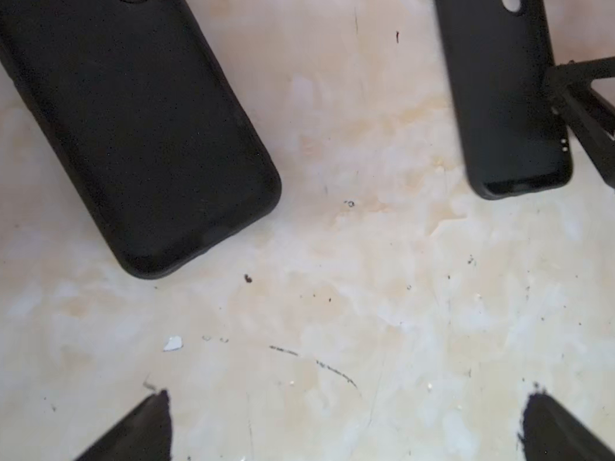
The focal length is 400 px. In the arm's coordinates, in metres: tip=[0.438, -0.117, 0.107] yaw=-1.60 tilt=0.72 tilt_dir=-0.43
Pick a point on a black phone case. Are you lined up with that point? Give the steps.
Black phone case: at (111, 65)
Spot straight below the gripper: (276, 351)
Gap right in the image ≈ -0.076 m
Gap up in the image ≈ 0.118 m
Image right, in the arm's axes = (cos(yaw), sin(yaw)) = (cos(-1.60), sin(-1.60)) = (-0.029, -1.000)
Image up, in the arm's axes = (-sin(yaw), cos(yaw)) = (1.000, -0.029)
Move = gap right * image right + gap up * image up = -0.076 * (-0.029, -1.000) + 0.118 * (1.000, -0.029) = (0.120, 0.073) m
New position = tip + move = (0.438, -0.117) + (0.120, 0.073) = (0.558, -0.044) m
Length of the move = sqrt(0.120^2 + 0.073^2) = 0.140 m
Lined up (within 0.02 m)? 0.140 >= 0.02, so no
